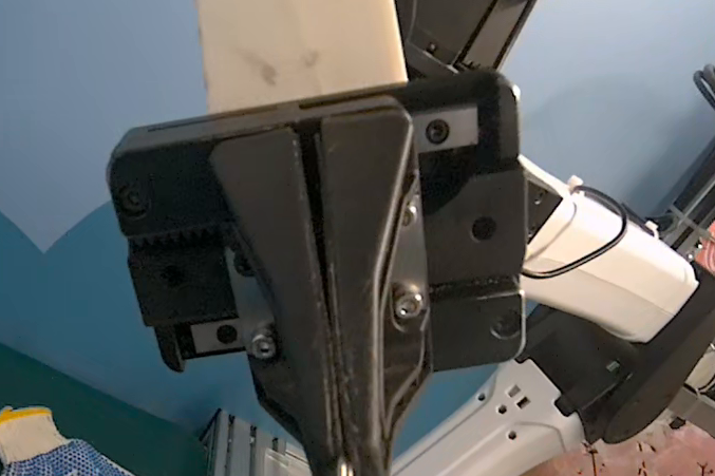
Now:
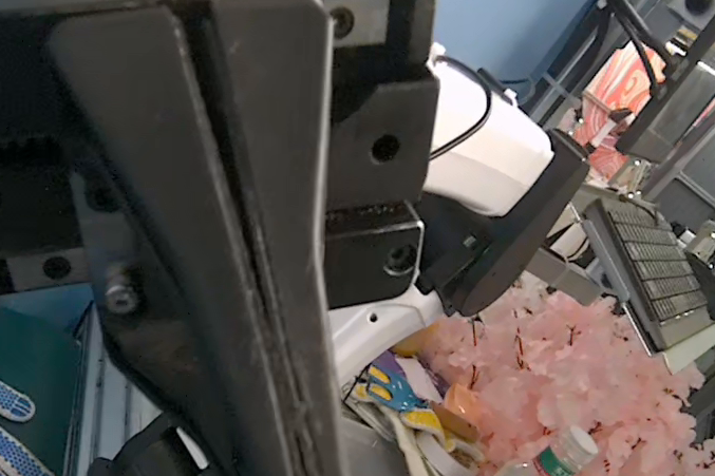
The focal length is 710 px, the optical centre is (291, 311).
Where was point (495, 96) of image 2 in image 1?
[632, 223]
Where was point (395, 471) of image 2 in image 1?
out of view
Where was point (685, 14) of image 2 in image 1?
out of view
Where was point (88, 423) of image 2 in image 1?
out of view
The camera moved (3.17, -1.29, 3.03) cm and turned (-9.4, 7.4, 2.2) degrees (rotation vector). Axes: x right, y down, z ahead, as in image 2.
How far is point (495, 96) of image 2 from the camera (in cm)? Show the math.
Match in image 1: (632, 223)
Lens distortion: small, but non-square pixels can throw off triangulation
Depth by eye: about 34.8 cm
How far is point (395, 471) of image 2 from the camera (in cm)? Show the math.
Match in image 1: out of view, so can't triangulate
Depth by eye: about 88.9 cm
